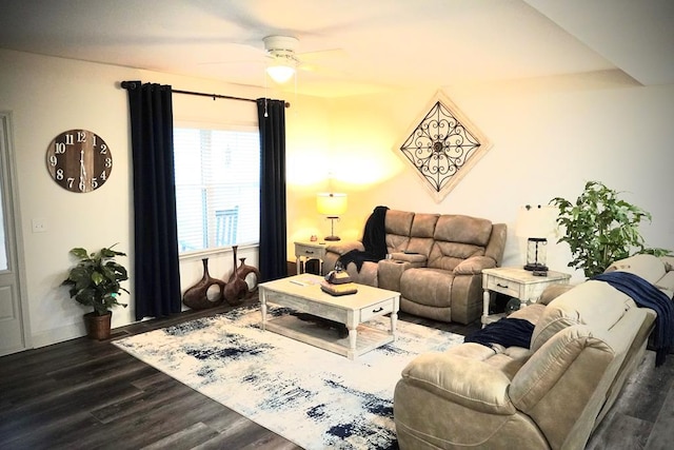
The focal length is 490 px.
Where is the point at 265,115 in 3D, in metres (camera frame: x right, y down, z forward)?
(-0.85, -1.31, 5.84)

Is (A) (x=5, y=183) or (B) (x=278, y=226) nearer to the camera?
(A) (x=5, y=183)

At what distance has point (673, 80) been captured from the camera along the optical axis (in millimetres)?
4281

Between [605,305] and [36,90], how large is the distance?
465cm

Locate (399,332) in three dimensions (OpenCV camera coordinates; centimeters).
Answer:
(61, 105, 477)

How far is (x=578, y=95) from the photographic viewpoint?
4.94 metres

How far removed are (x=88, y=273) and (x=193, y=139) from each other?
186cm

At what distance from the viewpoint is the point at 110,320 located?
15.3 feet

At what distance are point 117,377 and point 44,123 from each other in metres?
2.33

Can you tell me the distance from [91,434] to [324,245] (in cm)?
360

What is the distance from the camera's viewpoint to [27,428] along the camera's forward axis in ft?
10.2

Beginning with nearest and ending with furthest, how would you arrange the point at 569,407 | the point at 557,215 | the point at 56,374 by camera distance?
the point at 569,407
the point at 56,374
the point at 557,215

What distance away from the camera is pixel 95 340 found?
459cm

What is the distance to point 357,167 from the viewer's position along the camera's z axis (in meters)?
6.93

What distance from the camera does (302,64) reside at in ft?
13.1

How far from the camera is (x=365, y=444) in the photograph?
9.42 feet

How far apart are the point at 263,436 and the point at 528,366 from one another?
1661mm

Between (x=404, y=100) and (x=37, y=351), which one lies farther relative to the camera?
(x=404, y=100)

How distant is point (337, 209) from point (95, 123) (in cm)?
302

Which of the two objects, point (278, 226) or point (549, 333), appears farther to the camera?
point (278, 226)

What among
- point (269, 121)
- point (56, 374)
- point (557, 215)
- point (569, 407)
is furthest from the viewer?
point (269, 121)

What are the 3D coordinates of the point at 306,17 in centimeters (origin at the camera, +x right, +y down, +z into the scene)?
(-19, -130, 308)

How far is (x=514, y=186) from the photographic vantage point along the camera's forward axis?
5.46 m
